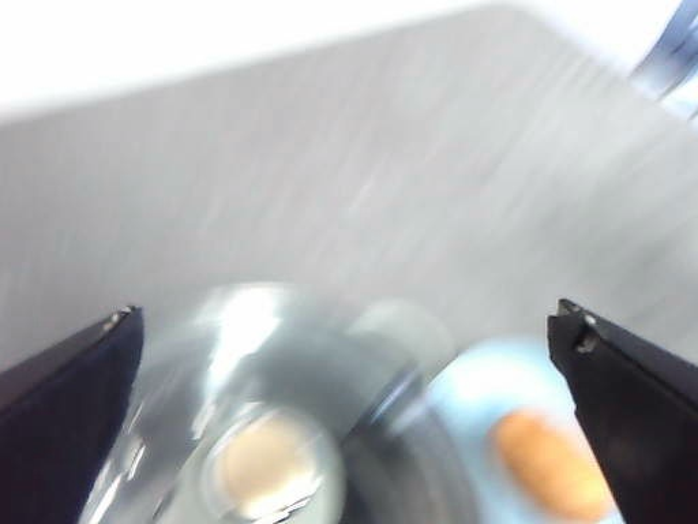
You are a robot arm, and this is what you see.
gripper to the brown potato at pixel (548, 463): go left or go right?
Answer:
right
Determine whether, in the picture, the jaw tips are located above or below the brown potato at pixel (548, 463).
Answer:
above
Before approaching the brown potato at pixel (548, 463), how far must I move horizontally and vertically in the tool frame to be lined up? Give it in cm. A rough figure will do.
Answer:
14 centimeters to the right, 25 centimeters down
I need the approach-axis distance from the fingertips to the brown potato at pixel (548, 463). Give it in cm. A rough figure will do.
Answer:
22 centimeters
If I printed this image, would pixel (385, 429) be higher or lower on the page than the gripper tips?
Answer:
lower
